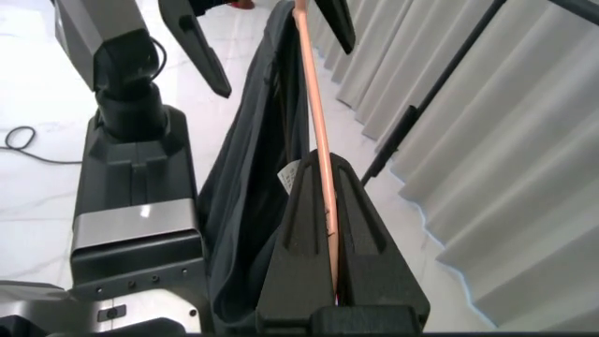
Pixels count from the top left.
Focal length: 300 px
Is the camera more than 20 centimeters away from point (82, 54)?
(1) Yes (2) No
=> 1
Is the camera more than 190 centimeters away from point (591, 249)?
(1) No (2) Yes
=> 1
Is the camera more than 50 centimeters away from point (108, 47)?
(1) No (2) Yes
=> 1
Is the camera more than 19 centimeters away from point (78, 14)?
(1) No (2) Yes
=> 2
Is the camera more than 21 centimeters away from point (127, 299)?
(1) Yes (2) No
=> 1
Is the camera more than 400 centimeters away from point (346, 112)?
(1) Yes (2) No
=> 2
